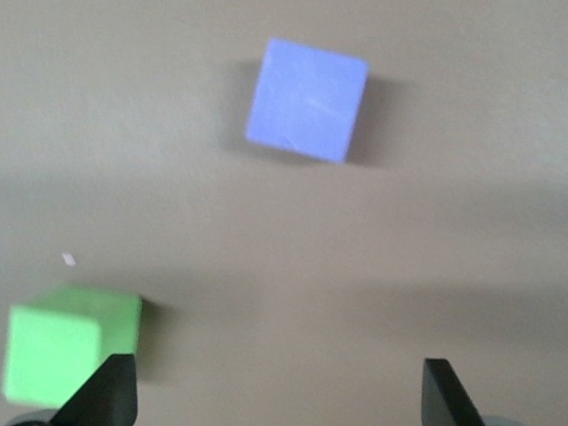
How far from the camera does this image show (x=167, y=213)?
356 mm

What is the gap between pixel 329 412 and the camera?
354mm

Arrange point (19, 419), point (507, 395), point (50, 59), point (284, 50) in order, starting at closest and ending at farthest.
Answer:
point (284, 50) → point (507, 395) → point (50, 59) → point (19, 419)

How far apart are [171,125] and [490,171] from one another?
0.733 ft

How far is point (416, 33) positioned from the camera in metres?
0.318

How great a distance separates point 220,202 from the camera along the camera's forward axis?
1.146ft

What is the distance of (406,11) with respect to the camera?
1.041 ft

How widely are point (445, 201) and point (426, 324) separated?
0.087 m

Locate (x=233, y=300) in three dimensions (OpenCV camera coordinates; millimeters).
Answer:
(-36, 63, 355)

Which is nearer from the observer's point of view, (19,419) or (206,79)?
(206,79)

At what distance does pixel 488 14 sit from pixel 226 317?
27.5 centimetres

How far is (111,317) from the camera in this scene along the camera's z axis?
327 millimetres

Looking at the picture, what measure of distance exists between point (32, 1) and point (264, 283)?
262 mm

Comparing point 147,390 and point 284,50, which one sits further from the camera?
point 147,390

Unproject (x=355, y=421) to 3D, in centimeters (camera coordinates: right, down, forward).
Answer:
(5.2, 15.0, 35.2)

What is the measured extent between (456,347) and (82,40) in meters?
0.343

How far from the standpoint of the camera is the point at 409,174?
32.8cm

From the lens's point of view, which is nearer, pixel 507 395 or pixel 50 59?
pixel 507 395

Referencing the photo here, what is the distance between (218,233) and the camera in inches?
13.86

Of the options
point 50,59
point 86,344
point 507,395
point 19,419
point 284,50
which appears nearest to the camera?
point 284,50

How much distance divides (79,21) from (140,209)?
0.460ft

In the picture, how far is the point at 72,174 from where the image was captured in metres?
0.363

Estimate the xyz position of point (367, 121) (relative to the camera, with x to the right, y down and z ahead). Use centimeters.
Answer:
(5.7, -6.3, 32.9)
